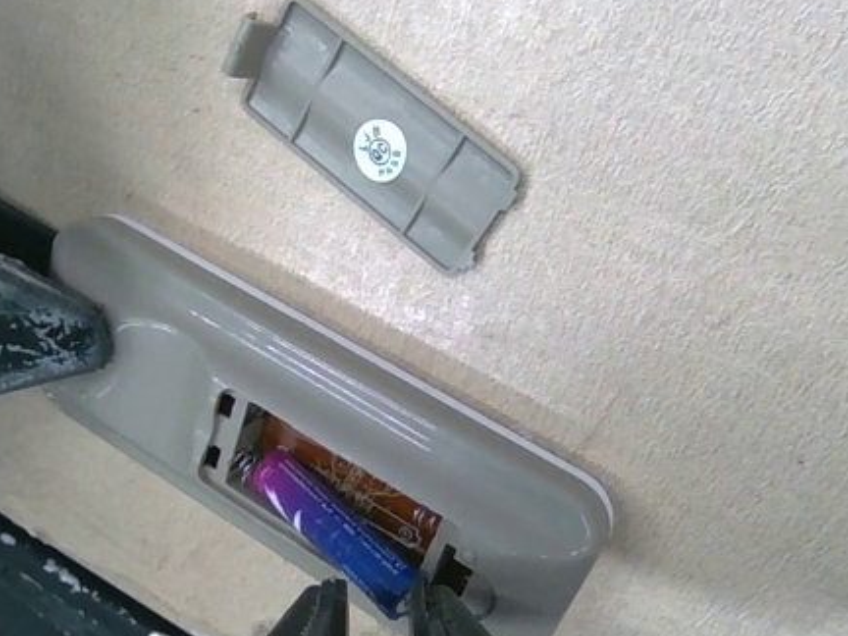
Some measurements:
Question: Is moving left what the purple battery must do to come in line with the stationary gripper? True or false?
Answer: false

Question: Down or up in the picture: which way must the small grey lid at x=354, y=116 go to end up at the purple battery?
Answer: down

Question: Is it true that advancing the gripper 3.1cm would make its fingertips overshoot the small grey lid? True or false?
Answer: false

